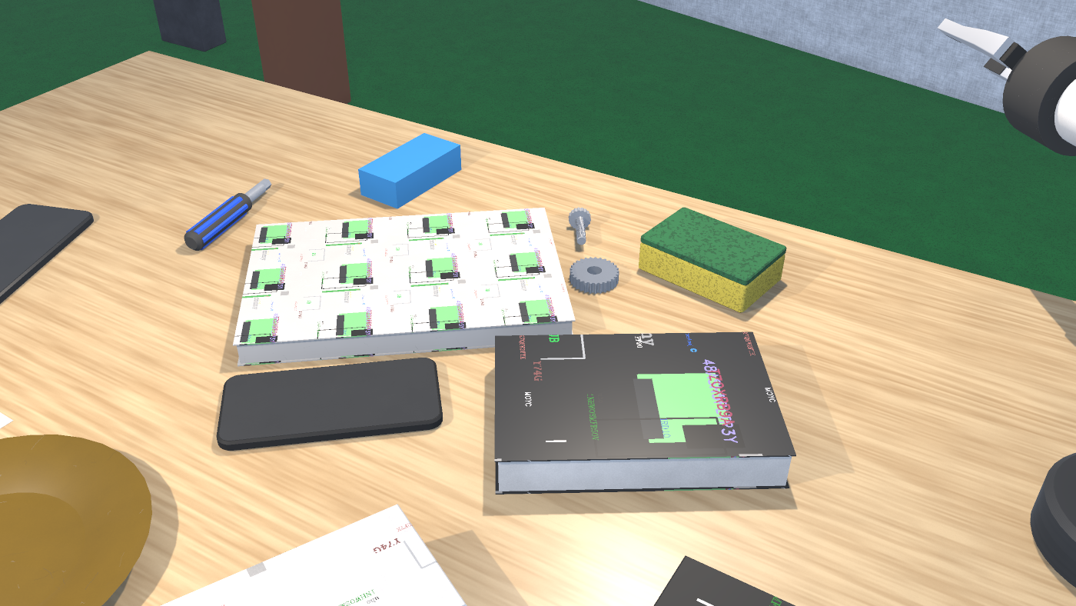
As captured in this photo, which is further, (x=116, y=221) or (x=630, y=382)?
(x=116, y=221)

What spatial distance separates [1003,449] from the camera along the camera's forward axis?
0.64 metres

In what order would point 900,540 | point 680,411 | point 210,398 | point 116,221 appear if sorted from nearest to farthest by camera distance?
point 900,540, point 680,411, point 210,398, point 116,221

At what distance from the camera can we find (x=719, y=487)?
604 millimetres

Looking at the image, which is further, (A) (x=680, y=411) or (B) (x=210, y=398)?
(B) (x=210, y=398)

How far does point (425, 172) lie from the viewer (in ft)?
2.94

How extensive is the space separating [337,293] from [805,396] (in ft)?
1.14

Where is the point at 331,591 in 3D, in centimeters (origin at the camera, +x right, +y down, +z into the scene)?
(-10.3, 14.4, 49.4)

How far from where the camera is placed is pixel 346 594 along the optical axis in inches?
19.41

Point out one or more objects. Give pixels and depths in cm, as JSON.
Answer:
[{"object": "gear", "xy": [594, 275], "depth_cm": 77.9}, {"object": "sponge", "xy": [712, 258], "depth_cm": 75.9}]

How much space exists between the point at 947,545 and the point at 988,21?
2.90m

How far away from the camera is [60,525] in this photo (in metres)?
0.57

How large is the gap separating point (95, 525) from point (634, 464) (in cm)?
31.5

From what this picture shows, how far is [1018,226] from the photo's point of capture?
2546 mm

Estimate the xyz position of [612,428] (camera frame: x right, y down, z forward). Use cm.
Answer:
(4.6, 7.7, 60.7)

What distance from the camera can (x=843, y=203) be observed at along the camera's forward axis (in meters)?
2.64

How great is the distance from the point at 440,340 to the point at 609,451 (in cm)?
17.6

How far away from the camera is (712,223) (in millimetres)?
802
